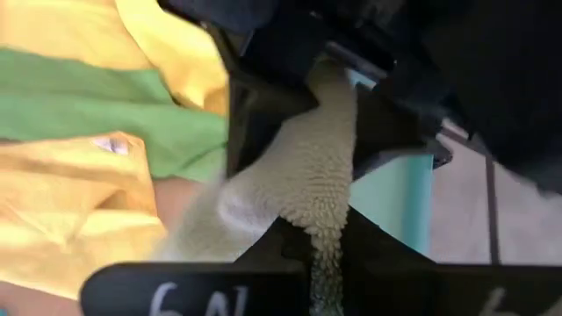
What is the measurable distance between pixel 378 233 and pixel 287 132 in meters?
0.046

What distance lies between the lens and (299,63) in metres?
0.094

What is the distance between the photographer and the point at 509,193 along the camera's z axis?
1.894 metres

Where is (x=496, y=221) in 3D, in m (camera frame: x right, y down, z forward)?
(1.344, 0.398, 1.761)

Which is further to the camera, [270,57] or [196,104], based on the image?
[196,104]

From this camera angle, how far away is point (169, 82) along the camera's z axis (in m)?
0.401

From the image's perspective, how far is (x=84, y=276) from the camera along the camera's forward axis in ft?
0.977

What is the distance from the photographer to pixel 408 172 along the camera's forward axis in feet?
1.631

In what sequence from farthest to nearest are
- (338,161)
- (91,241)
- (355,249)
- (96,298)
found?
(91,241), (338,161), (355,249), (96,298)

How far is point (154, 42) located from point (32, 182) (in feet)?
0.780

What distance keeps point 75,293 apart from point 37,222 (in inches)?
3.24

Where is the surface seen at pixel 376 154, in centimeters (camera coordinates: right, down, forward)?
(4.9, -0.2, 14.8)

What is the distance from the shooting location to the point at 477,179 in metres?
1.839

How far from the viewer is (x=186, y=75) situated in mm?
408

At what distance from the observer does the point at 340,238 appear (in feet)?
0.232

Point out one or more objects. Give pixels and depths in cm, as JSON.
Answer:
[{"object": "pale olive towel", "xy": [324, 206], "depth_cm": 8.0}]

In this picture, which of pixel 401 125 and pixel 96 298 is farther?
pixel 401 125

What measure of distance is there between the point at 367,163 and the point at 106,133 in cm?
32.2
